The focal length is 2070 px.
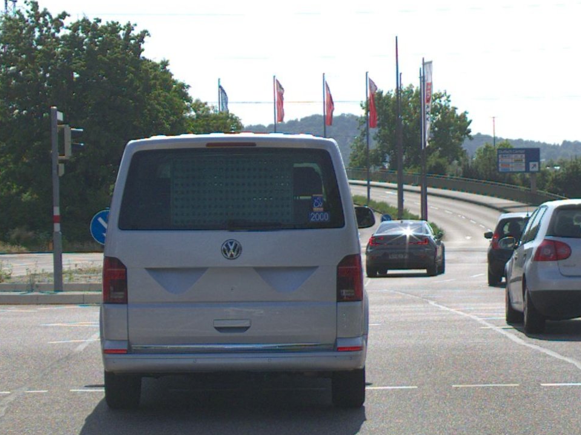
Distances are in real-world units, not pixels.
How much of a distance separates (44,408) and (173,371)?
1.88 m

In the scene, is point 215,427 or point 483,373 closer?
point 215,427

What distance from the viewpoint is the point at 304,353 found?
44.3 feet

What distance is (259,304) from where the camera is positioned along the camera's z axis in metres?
13.5

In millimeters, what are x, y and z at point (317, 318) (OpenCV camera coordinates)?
(176, 657, 13496)

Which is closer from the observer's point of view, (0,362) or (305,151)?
(305,151)

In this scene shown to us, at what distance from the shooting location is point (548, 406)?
14.9 meters

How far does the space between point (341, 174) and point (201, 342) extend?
4.68 feet

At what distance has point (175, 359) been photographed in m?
13.5

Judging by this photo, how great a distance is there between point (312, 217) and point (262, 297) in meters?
0.62

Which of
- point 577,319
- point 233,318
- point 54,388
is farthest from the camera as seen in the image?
point 577,319

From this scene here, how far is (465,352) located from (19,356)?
4477 mm

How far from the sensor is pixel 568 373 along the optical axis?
1745 centimetres

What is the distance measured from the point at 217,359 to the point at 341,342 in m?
0.82

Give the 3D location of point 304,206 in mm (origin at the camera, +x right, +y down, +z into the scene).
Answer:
(95, -67, 13603)

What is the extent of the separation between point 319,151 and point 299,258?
2.39ft

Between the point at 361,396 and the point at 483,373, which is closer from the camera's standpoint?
the point at 361,396

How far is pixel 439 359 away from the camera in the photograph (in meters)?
19.0

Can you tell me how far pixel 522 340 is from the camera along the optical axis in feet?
71.3

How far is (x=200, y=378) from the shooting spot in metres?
13.4

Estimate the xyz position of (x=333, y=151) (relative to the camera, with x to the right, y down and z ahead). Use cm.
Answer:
(29, -43, 1370)

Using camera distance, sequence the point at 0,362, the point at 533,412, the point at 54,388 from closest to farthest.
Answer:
the point at 533,412
the point at 54,388
the point at 0,362

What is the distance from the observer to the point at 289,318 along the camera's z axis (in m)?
13.5
